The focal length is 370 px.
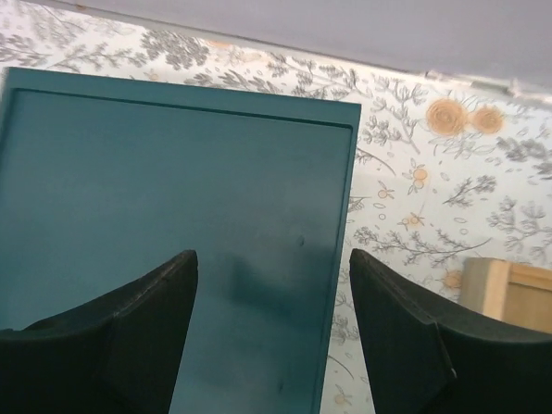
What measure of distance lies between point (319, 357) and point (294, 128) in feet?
0.43

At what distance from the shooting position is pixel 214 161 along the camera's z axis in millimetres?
218

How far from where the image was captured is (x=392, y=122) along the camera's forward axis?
0.37m

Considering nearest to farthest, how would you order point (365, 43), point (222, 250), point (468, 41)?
point (222, 250) → point (468, 41) → point (365, 43)

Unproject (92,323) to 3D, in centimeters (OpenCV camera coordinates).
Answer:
(-3.8, 2.4, 7.4)

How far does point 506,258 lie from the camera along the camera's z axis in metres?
0.34

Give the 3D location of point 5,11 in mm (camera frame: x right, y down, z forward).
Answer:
(-325, -234, 436)

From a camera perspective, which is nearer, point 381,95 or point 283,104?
point 283,104

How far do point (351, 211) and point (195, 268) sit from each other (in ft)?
0.81

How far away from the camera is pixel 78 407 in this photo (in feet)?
0.21

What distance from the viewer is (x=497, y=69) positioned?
36.3 cm

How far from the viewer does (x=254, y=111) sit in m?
0.22

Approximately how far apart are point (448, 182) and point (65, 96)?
0.34 m

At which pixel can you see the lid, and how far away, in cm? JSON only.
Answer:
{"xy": [165, 207], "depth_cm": 21.7}

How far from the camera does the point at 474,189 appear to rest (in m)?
0.36

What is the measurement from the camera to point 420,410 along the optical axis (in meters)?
0.08

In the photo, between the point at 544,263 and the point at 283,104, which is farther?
the point at 544,263

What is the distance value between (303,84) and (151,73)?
171 mm
